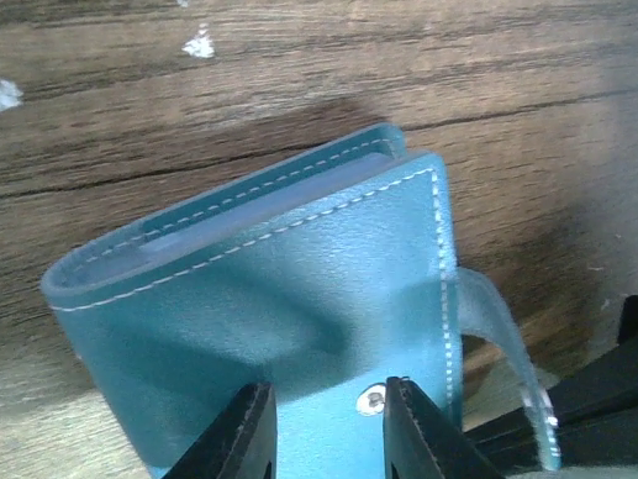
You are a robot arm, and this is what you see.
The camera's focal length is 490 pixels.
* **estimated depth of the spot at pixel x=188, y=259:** 8.0 centimetres
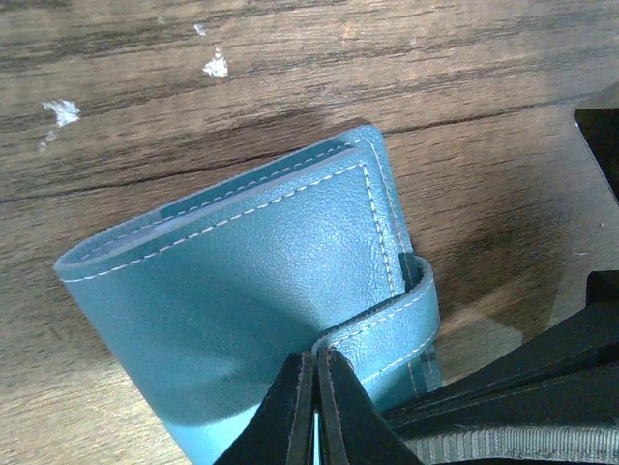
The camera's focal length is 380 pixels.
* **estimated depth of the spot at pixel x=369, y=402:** 6.7 centimetres
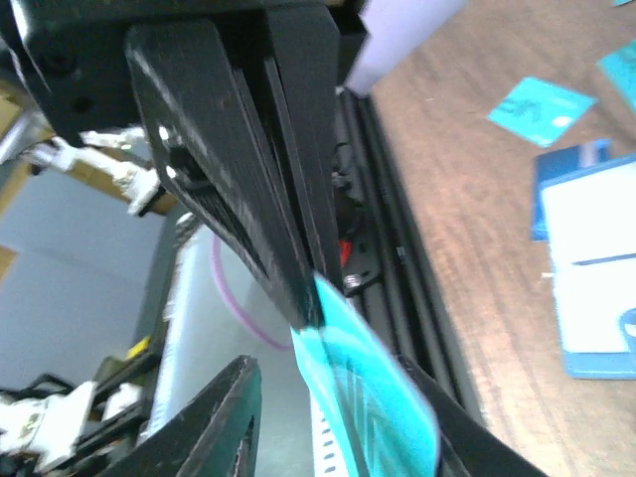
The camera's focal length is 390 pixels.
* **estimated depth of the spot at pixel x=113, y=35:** 8.4 centimetres
